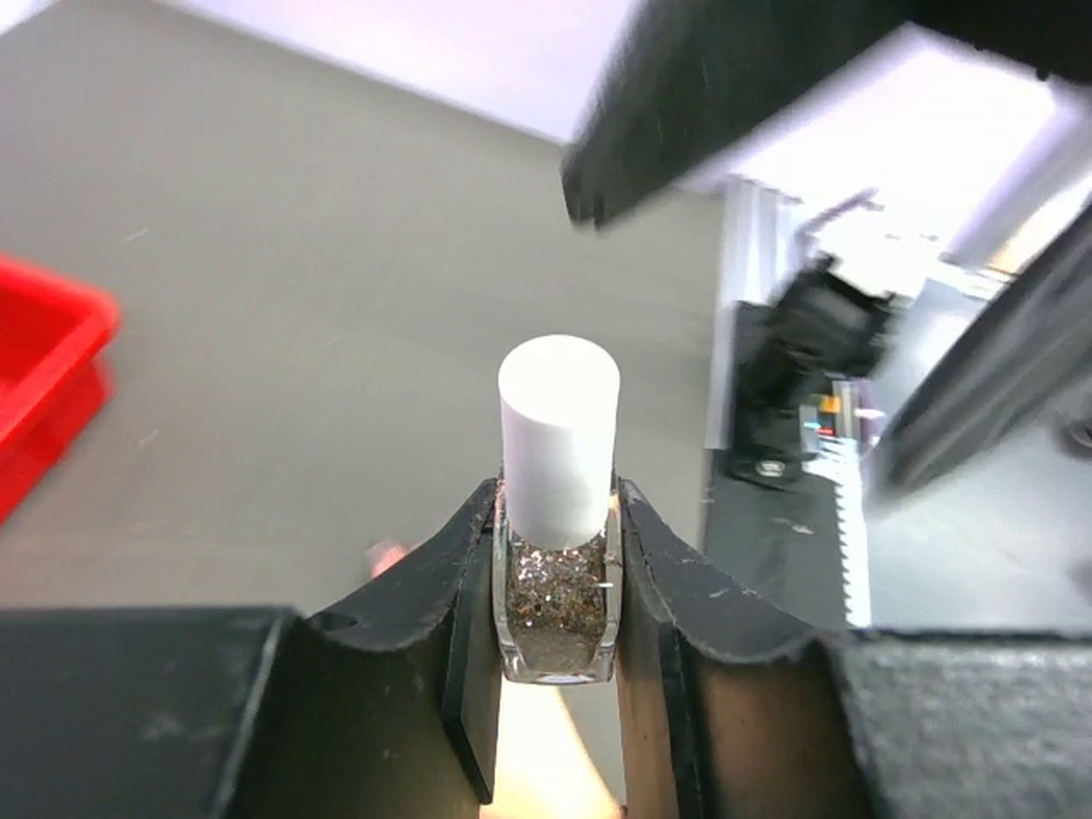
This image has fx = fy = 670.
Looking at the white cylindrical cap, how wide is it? ~0.014 meters
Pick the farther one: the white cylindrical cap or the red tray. the red tray
